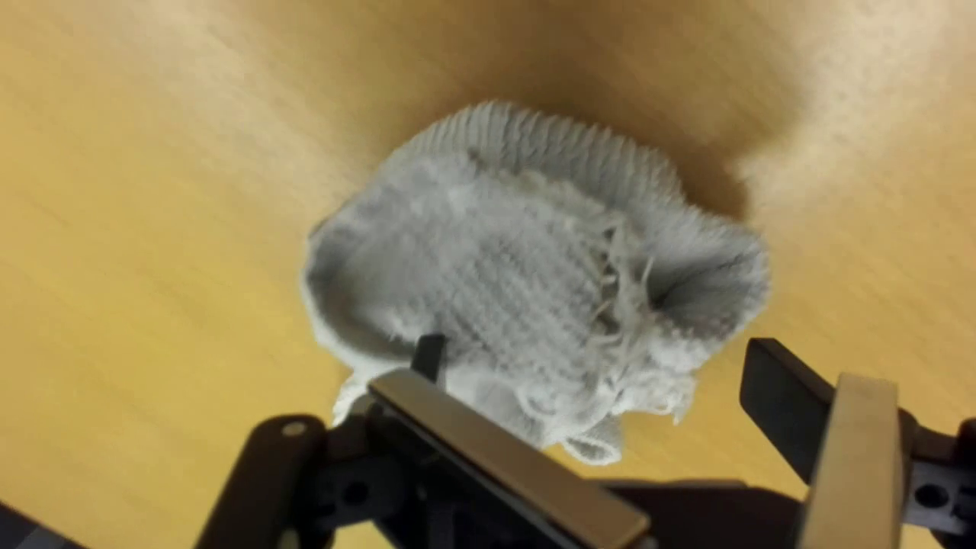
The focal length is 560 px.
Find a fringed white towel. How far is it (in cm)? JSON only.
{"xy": [523, 242], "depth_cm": 16.4}
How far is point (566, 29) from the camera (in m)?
0.182
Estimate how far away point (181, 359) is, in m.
0.341
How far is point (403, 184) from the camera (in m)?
0.168
